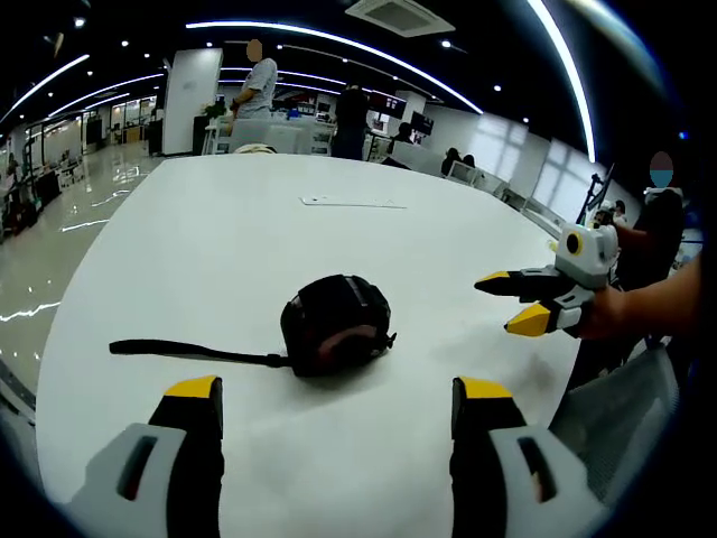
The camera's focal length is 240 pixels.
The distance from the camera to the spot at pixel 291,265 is 315 mm.
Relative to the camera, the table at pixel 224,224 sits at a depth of 360 mm.
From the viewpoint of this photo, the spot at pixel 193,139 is 3380 mm away.
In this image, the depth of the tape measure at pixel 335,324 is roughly 158 mm.
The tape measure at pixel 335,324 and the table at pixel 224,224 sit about 311 mm from each other.
